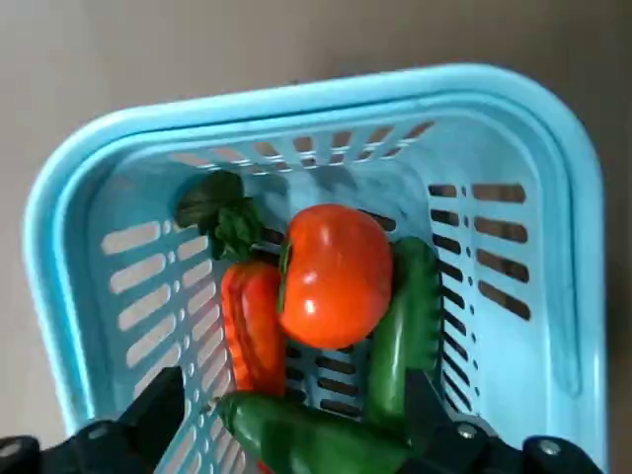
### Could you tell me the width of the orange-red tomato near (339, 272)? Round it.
6 centimeters

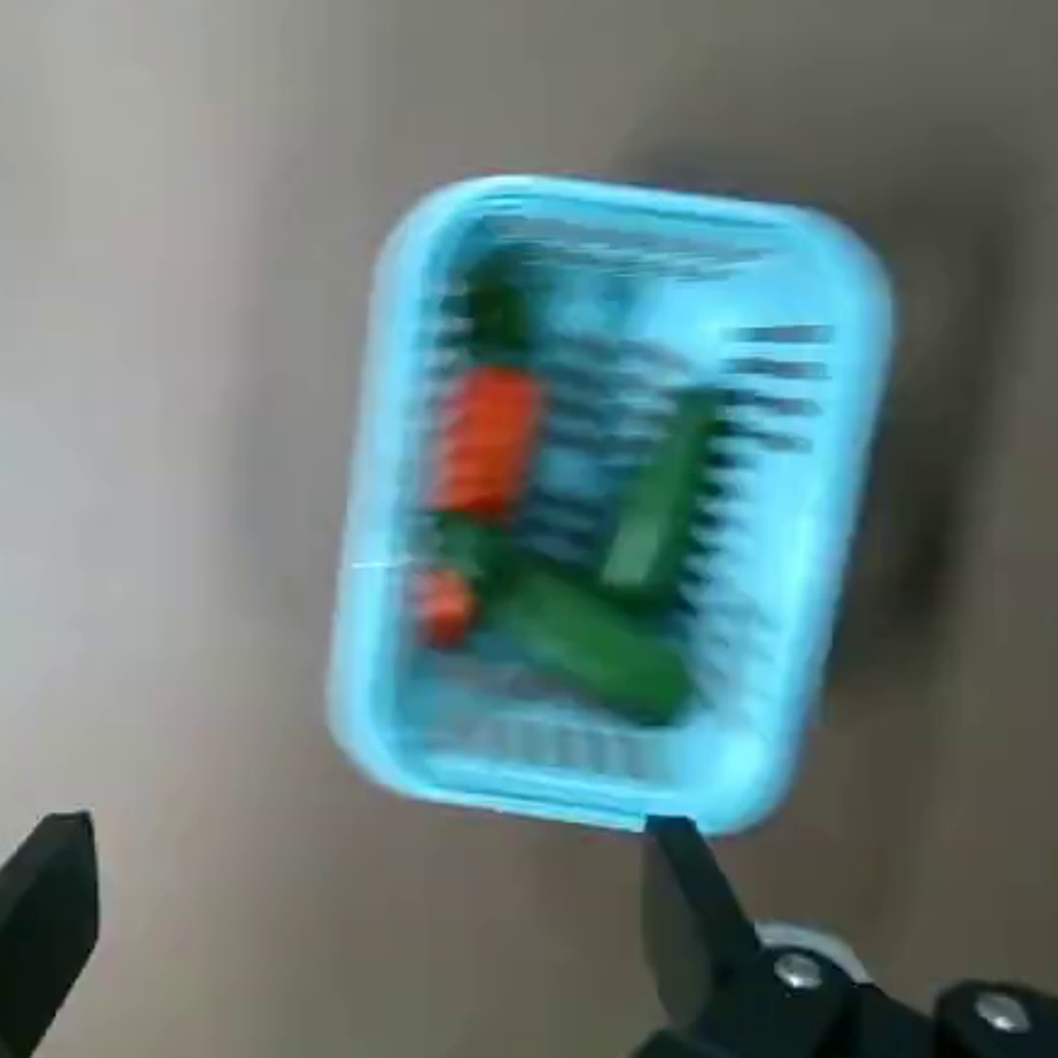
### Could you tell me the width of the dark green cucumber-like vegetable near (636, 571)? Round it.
4 centimeters

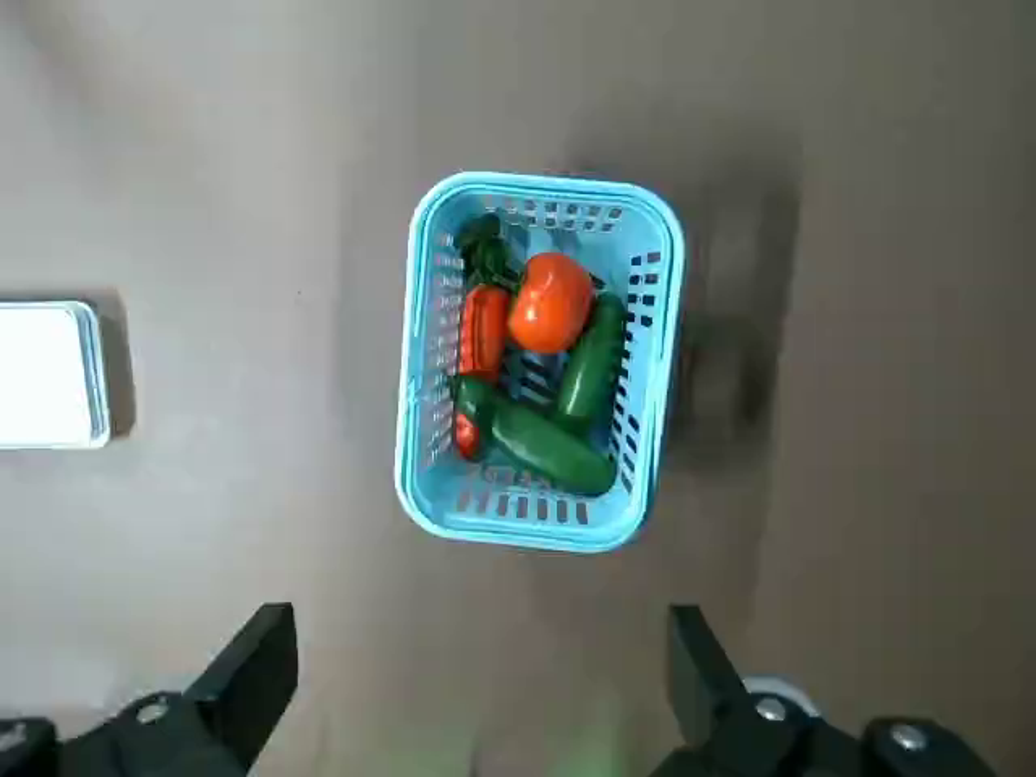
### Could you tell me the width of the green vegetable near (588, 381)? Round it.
4 centimeters

